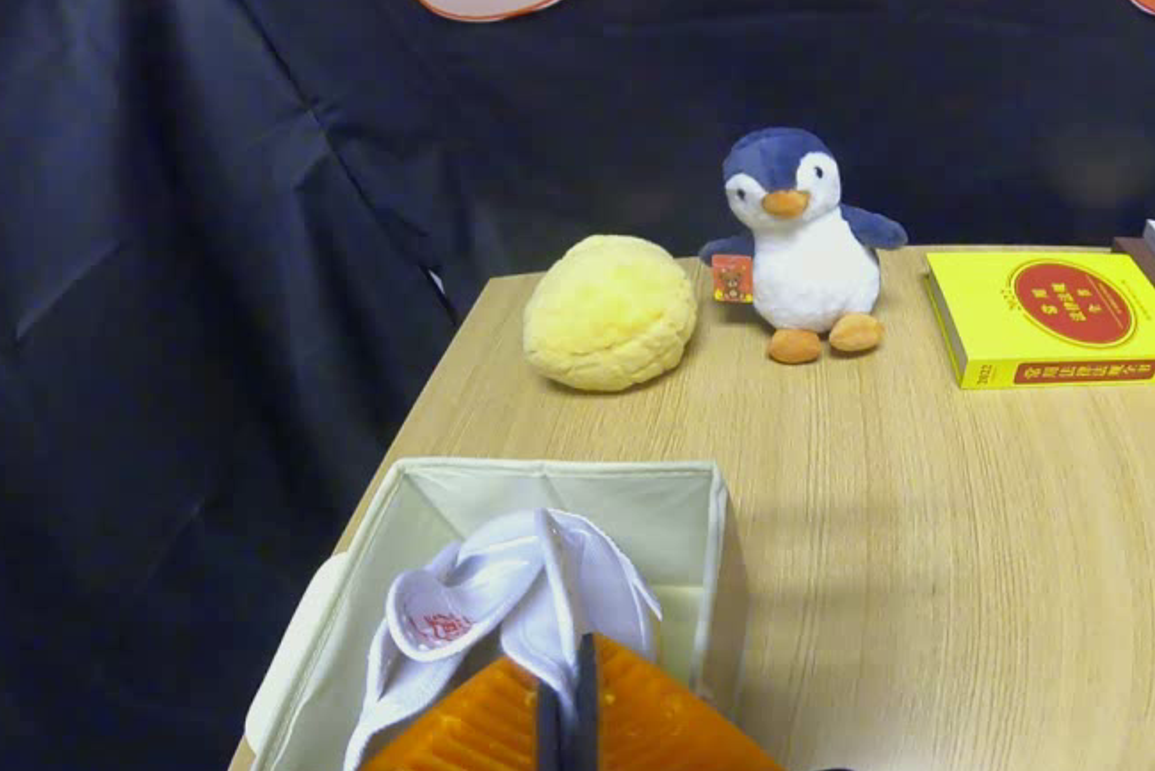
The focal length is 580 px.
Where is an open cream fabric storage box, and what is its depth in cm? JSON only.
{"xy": [634, 510], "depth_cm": 30.0}
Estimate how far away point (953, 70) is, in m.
0.448
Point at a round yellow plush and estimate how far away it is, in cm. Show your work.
Pixel: (611, 310)
Edges: (524, 314), (698, 314)
Span in the image = 698 - 524 = 174 px
Physical span ≈ 15.8 cm
Distance = focal length * physical span / span in the image = 580 * 15.8 / 174 = 52.7 cm
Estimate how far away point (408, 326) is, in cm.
101.4
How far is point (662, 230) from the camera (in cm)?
82.1
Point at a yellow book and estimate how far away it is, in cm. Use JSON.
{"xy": [1056, 316], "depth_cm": 39.5}
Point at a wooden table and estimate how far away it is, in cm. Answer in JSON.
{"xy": [1009, 595], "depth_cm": 29.1}
